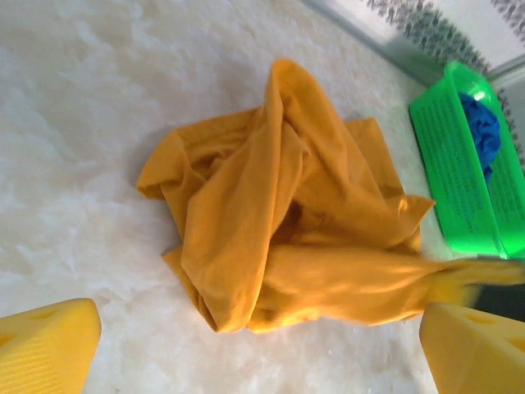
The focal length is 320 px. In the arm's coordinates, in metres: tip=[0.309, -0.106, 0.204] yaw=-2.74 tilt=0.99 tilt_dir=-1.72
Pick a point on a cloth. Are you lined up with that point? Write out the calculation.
Cloth: at (296, 217)
Where the gripper would land if lowered vertically: (96, 312)
Gap right in the picture ≈ 0.122 m
Gap up in the picture ≈ 0.077 m
Picture right, in the arm's axes = (cos(yaw), sin(yaw)) = (cos(-2.74), sin(-2.74)) = (-0.920, -0.391)
Picture up, in the arm's axes = (-sin(yaw), cos(yaw)) = (0.391, -0.920)
Move = gap right · picture right + gap up · picture up = 0.122 · (-0.920, -0.391) + 0.077 · (0.391, -0.920) = (-0.082, -0.119) m
Goal = tip + move = (0.309, -0.106) + (-0.082, -0.119) = (0.227, -0.225) m
Distance to move = √((-0.082)² + (-0.119)²) = 0.145 m
Lined up (within 0.02 m)? 0.145 ≥ 0.02, so no
